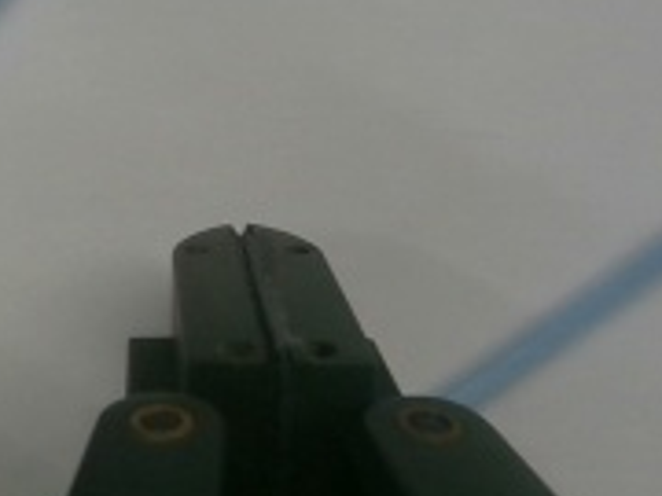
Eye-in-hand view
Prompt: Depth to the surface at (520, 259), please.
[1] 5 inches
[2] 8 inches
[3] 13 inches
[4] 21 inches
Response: 1

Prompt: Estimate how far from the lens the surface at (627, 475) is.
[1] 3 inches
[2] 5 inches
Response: 2

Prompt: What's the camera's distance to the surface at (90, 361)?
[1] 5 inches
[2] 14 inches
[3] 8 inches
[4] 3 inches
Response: 1

